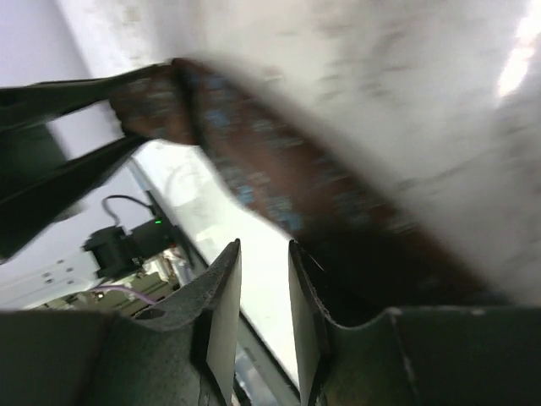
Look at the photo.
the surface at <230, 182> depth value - 169 mm.
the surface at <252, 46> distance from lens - 117 mm.
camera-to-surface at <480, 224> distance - 72 mm.
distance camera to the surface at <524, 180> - 61 mm.
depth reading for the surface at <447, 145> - 71 mm.
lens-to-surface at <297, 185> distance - 119 mm.
